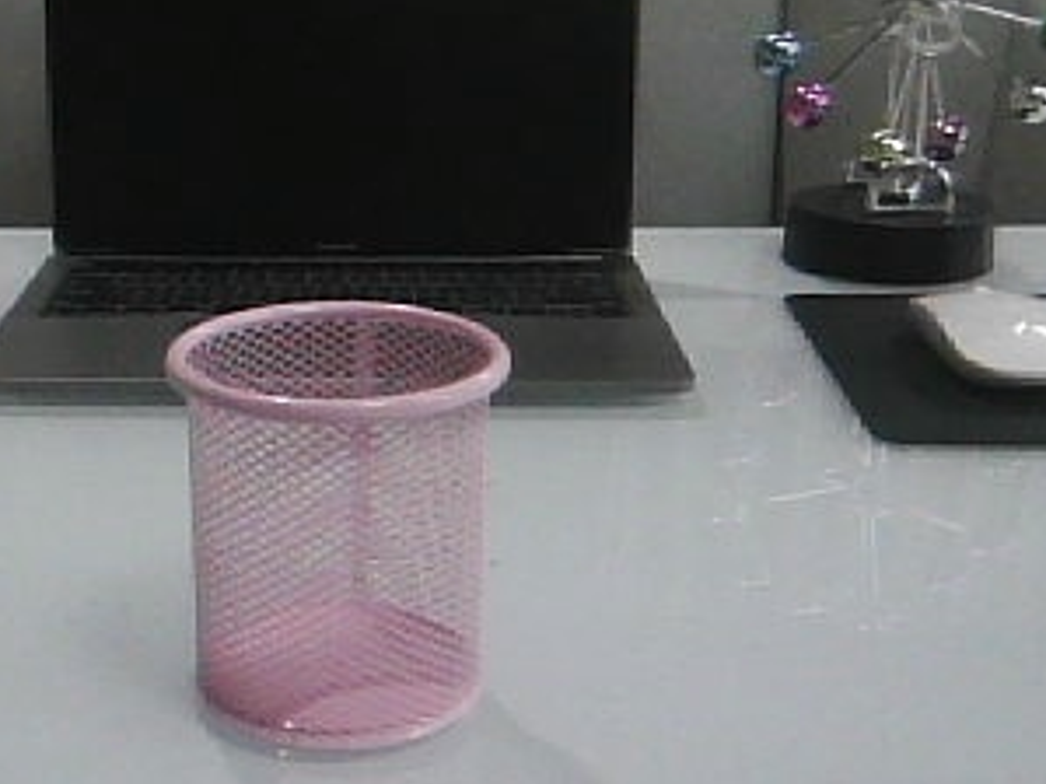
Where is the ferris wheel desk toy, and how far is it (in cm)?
(932, 12), 85.4 cm
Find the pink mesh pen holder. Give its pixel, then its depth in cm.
(341, 449), 41.9 cm
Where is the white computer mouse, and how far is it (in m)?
(998, 334), 0.709 m
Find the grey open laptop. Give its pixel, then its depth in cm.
(379, 71), 87.3 cm
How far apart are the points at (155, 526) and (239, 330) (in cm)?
14.0
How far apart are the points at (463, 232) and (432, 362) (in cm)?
42.5
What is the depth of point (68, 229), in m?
0.90
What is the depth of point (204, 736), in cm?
46.8
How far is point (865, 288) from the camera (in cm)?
86.3
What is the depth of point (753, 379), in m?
0.75
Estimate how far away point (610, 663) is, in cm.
50.7
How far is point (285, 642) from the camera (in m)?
0.44
